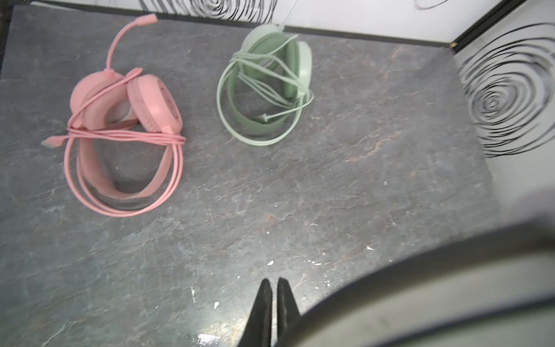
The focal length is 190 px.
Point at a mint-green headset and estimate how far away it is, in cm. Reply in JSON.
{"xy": [268, 51], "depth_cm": 37.0}
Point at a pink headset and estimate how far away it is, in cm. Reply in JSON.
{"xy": [101, 92], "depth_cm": 28.8}
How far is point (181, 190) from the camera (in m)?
0.376
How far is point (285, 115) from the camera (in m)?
0.395
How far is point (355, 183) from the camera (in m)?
0.452
